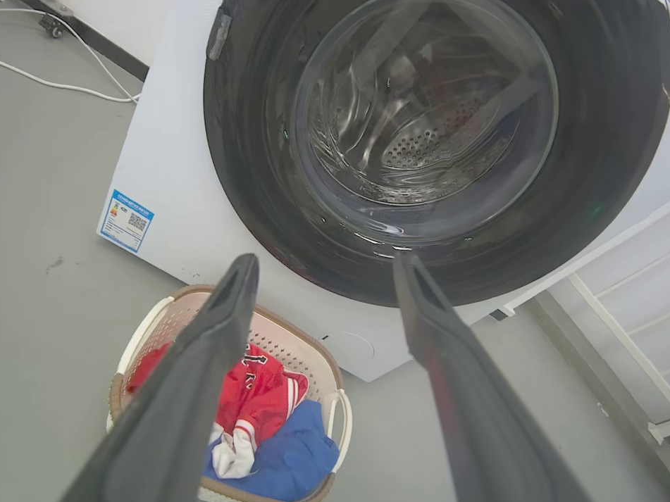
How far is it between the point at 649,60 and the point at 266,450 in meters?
0.60

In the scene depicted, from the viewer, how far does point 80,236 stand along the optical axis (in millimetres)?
608

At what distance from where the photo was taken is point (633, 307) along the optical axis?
1.66 metres

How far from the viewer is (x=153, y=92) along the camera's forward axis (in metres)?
0.42

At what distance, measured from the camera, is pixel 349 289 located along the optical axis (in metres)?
0.52

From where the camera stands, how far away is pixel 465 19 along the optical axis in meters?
0.35

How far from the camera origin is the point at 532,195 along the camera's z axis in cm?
42.0

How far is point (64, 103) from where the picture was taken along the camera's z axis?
2.545ft

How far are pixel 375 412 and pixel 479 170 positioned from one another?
1.828 feet

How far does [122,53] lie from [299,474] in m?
1.17

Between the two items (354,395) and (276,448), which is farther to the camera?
(354,395)

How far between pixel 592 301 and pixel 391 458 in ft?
5.16

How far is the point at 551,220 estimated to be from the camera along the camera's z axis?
16.63 inches

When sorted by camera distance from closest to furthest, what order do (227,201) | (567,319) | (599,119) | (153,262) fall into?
(599,119) < (227,201) < (153,262) < (567,319)

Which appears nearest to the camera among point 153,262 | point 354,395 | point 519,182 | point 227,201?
point 519,182

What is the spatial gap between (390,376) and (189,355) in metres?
0.85

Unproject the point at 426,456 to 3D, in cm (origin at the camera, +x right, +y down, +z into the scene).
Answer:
(20.2, 45.6, 76.7)

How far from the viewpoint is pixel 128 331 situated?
1.833 ft

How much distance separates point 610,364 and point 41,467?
7.380 feet

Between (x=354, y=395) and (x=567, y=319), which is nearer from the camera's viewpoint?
(x=354, y=395)

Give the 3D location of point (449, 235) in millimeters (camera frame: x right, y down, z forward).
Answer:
(163, -22, 495)

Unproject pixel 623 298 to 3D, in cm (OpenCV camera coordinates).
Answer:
(142.7, 23.4, 167.6)
